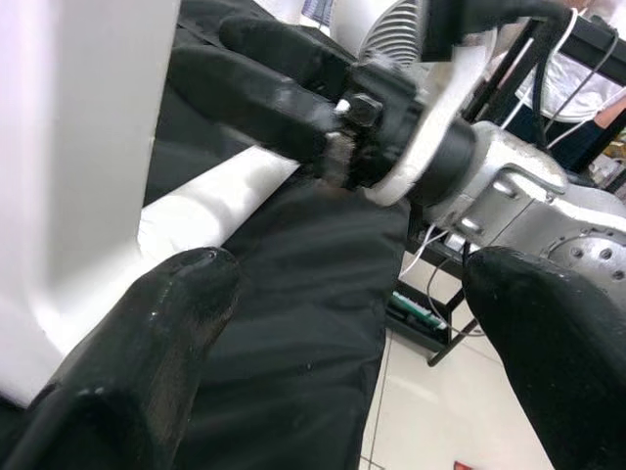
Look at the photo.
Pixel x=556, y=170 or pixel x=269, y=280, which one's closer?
The closer one is pixel x=556, y=170.
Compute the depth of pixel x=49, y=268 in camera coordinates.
It's roughly 0.104 metres from the lens.
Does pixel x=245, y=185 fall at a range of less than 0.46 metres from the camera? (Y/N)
Y
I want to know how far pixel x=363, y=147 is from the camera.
I'd estimate 0.149 metres.
